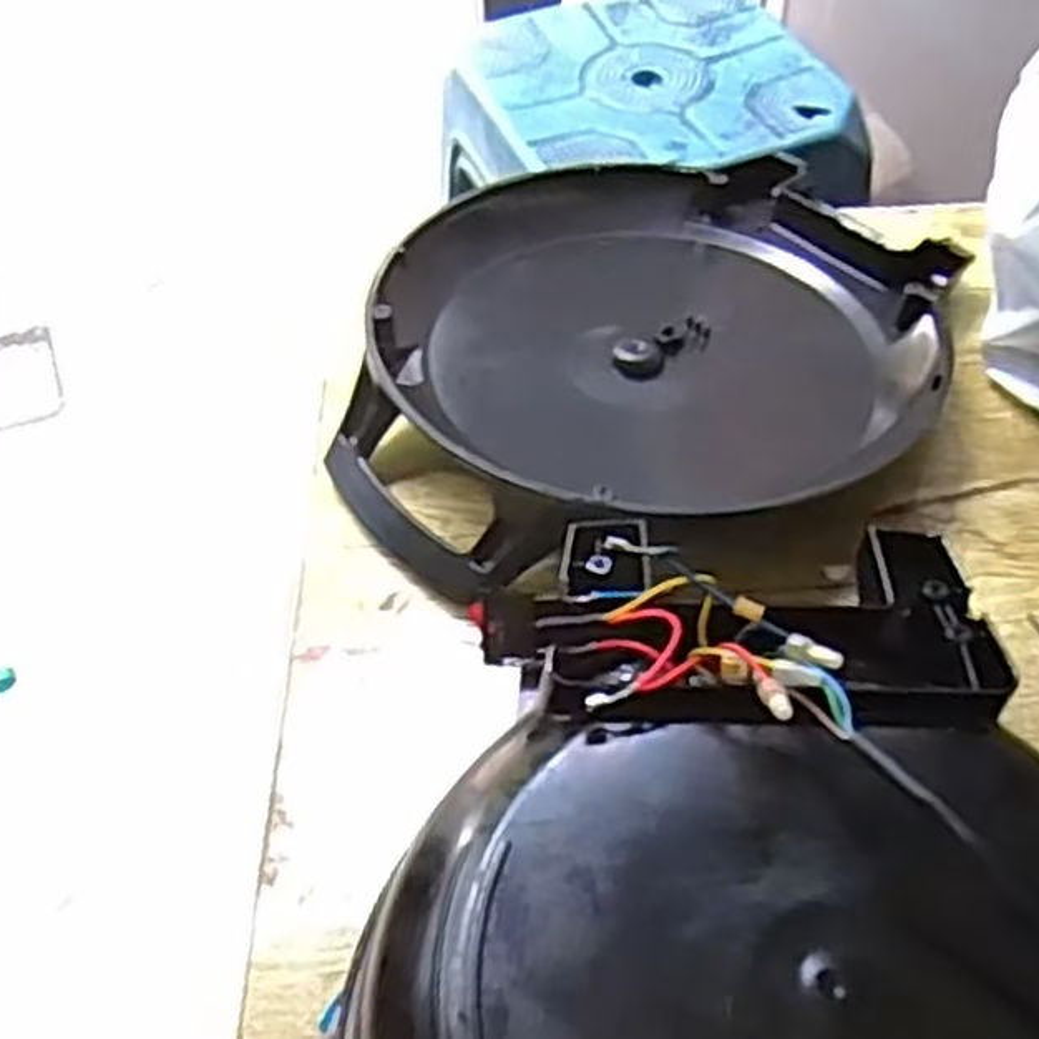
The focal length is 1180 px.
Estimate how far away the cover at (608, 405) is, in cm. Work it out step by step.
Endpoints: (324, 455), (954, 348)
Physical size ≈ 36.2 cm
Size in pixels = √((954 - 324)² + (455 - 348)²) = 639 px
Distance from the camera = focal length · physical size / size in pixels = 1180 · 36.2 / 639 = 66.8 cm
